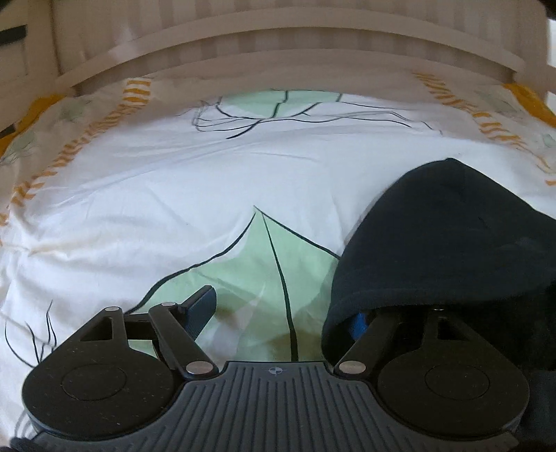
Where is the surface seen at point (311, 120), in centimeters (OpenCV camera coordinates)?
(4.7, -14.7, 31.1)

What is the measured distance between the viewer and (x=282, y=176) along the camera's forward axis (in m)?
0.201

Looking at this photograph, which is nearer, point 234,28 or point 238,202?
point 238,202

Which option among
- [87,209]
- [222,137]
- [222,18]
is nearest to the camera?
[87,209]

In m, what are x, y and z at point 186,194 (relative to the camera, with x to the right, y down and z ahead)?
(-0.071, -0.032, 0.200)

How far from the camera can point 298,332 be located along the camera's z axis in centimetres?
13.1

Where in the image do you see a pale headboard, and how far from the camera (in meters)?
(278, 38), 0.608 meters

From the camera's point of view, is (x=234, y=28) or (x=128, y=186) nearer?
(x=128, y=186)

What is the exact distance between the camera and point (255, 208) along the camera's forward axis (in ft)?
0.623

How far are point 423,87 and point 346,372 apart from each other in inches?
25.75

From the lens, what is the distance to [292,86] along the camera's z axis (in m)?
0.451

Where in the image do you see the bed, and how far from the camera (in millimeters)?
(173, 194), 201 millimeters

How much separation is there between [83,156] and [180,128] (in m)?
0.184

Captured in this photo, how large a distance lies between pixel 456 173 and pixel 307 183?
12.2cm

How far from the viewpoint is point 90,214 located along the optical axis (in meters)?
0.203

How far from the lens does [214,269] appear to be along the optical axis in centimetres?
16.5

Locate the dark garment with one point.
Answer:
(448, 236)

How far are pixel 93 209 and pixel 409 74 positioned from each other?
746mm

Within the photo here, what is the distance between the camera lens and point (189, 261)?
169 mm

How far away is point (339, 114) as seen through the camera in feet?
1.043
